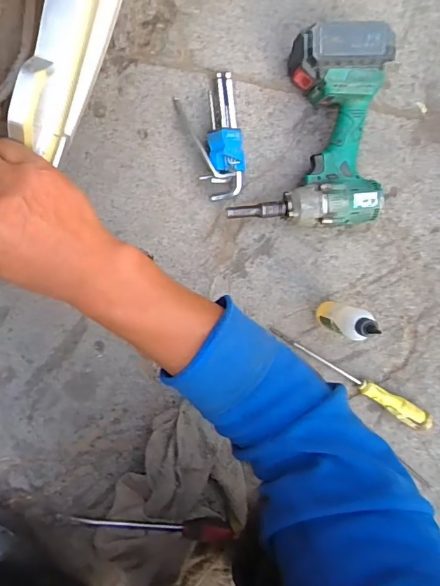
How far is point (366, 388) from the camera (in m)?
0.615
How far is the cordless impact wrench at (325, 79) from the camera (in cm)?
57.8
